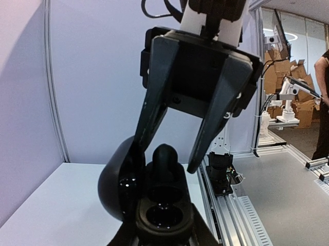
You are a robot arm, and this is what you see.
Question: Is the open charging case @ (163, 212) in excess of 10 cm from the lens?
Answer: No

Question: How much distance separates the camera from the point at (304, 170)? [cm] Leave out the unit.
Answer: 59.6

Question: How far from the open charging case @ (163, 212) is the point at (254, 175)? [cm] Leave out the unit.
Answer: 72.3

Question: Find the real distance, not the image one, between the point at (297, 69) and the point at (304, 170). [cm] Leave out the unit.
Answer: 386.9

Question: How far is the point at (65, 112) from where the picture was taken? [cm] Leave out the unit.
Answer: 81.0

